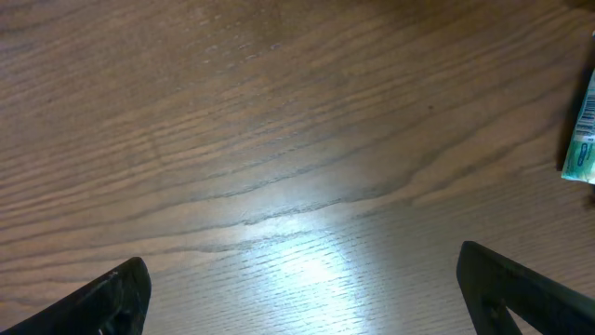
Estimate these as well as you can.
Which way is the pale green wipes packet @ x=579, y=168, left or right of the gripper jaws? Right.
How far is the pale green wipes packet @ x=579, y=168 beyond where the jaws currently end, along the gripper axis? 108 mm.
